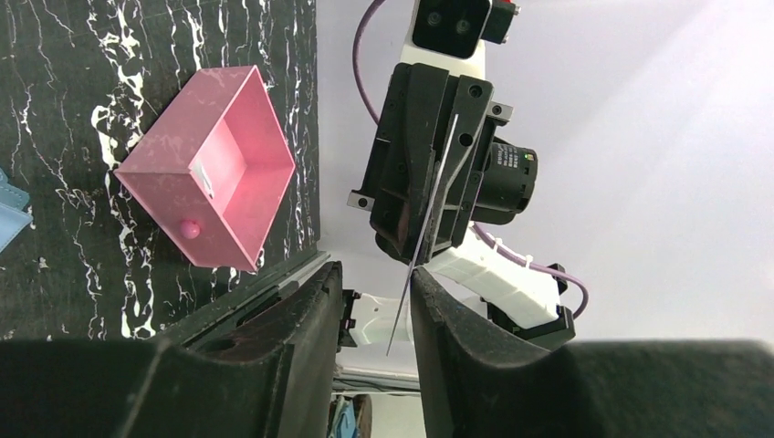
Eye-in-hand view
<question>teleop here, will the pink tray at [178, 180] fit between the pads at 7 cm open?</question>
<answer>no</answer>
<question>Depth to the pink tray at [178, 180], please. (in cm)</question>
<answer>approximately 33 cm</answer>
